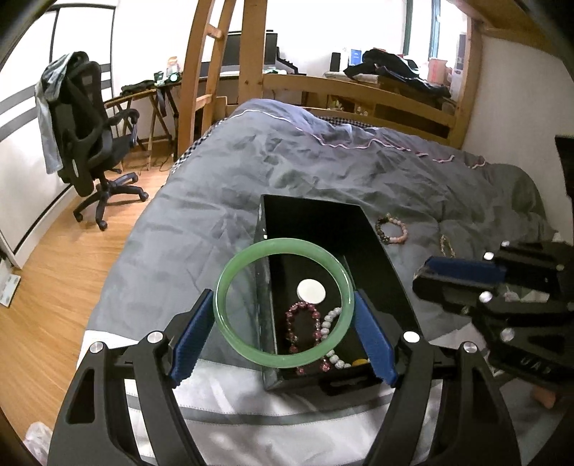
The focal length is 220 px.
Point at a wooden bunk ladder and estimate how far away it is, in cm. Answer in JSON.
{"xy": [215, 72], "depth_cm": 63.8}
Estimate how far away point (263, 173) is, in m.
0.331
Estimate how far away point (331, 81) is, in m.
0.731
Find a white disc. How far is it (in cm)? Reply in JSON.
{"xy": [311, 291], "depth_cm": 22.3}
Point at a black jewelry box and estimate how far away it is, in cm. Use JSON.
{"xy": [323, 215], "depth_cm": 24.5}
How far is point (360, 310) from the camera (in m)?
0.102
